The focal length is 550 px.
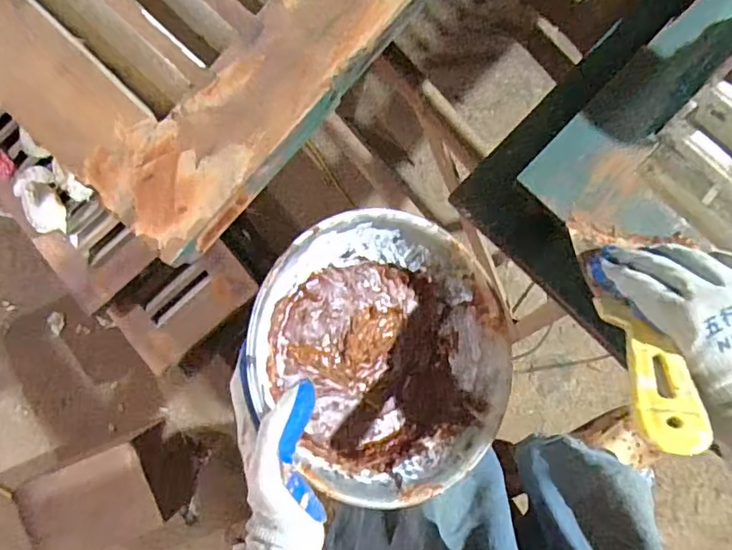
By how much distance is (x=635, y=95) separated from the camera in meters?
0.446

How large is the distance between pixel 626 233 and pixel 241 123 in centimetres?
31.2

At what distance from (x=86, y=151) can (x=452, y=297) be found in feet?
0.982

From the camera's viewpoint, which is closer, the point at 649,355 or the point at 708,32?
the point at 649,355

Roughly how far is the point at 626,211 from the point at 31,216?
42.00 inches

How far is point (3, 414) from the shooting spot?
1.332 metres

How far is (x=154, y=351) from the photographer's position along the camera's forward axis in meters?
1.146

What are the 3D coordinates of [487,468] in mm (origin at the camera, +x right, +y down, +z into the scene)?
(165, 264, 753)

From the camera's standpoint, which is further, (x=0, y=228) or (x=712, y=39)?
(x=0, y=228)

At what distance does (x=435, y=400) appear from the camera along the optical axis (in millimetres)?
487

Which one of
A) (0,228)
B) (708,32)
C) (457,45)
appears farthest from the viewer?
(0,228)

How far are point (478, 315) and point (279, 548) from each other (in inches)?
9.24

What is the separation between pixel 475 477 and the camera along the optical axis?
0.698 metres

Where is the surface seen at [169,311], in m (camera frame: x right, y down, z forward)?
(-0.409, 0.076, 1.152)

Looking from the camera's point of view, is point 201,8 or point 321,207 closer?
point 201,8

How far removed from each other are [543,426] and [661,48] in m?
0.927

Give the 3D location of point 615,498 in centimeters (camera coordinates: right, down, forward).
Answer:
(29.3, 26.3, 65.0)

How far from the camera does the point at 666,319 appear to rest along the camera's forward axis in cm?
35.3

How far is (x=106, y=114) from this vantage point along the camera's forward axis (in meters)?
0.338

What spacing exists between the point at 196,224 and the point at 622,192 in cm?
33.2

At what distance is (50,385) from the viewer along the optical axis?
4.422 feet

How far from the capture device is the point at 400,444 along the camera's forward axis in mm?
454

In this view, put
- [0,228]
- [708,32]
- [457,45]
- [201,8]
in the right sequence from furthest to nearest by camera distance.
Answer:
1. [0,228]
2. [457,45]
3. [708,32]
4. [201,8]
